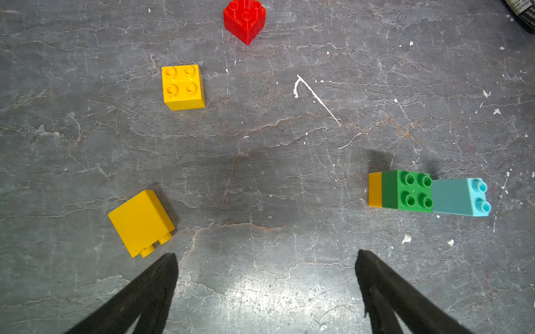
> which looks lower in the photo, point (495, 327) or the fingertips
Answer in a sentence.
Point (495, 327) is lower in the photo.
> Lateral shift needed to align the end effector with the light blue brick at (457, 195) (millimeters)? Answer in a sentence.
Measured sideways from the fingers, the position of the light blue brick at (457, 195) is 178 mm right.
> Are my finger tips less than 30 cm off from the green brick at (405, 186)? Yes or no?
yes
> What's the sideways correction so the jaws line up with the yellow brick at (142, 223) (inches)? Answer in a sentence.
I need to move sideways to line up with the yellow brick at (142, 223), and the move is 3.9 in left.
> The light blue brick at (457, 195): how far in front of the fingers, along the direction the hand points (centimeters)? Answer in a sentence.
Counting only the direction the gripper points, the light blue brick at (457, 195) is ahead of the jaw tips by 7.9 cm.
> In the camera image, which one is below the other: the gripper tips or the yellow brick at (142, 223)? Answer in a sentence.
In the camera image, the gripper tips are below the yellow brick at (142, 223).
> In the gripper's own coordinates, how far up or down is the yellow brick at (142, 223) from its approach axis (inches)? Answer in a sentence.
In the tool frame, the vertical correction needed to align with the yellow brick at (142, 223) is 0.8 in down.
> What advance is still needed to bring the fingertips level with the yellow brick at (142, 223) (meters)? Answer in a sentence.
Ignoring sideways offset, the yellow brick at (142, 223) is ahead of the fingertips along the gripper's pointing direction by 0.049 m.
